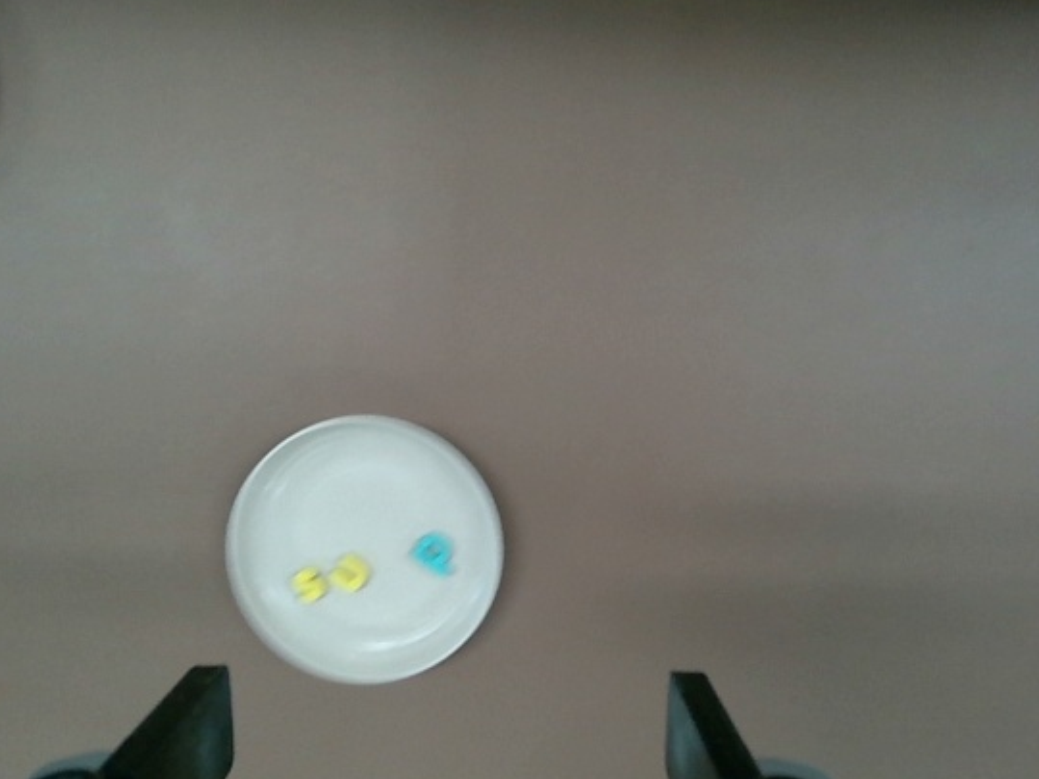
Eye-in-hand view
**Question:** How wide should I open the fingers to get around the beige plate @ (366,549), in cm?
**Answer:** 20.3

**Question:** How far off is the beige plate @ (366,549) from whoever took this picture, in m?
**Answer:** 0.563

